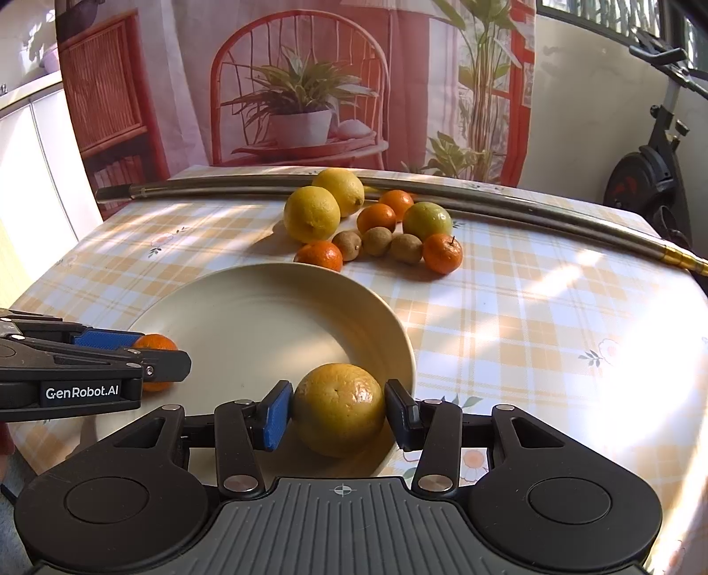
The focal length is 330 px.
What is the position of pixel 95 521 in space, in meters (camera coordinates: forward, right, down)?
(0.037, -0.043, 0.037)

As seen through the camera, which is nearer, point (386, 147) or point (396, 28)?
point (396, 28)

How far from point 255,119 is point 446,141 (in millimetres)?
505

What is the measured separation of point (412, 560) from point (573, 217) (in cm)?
41.2

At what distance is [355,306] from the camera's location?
22.7 centimetres

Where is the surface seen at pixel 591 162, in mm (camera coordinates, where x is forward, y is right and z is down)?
(1011, 1096, -635)

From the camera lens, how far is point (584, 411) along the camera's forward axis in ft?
0.54

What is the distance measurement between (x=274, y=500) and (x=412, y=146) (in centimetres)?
89.3

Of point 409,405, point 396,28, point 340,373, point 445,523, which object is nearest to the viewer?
point 445,523

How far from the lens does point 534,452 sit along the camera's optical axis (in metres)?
0.06

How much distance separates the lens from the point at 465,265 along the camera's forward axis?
289mm

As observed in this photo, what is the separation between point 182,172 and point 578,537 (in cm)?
75.4

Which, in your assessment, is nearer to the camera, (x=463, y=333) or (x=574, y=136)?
(x=463, y=333)

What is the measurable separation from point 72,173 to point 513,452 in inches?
57.33

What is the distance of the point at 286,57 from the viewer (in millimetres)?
551

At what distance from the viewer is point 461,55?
2.047 ft

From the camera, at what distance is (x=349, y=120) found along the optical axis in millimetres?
690

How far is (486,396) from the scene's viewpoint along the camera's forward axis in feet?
0.61

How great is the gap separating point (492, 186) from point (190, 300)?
45.0 cm

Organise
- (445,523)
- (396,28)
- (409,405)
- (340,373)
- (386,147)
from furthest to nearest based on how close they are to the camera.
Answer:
1. (386,147)
2. (396,28)
3. (340,373)
4. (409,405)
5. (445,523)

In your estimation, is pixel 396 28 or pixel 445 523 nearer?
pixel 445 523

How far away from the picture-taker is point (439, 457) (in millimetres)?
66

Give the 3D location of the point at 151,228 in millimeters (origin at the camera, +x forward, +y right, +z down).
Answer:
(394, -258, -111)
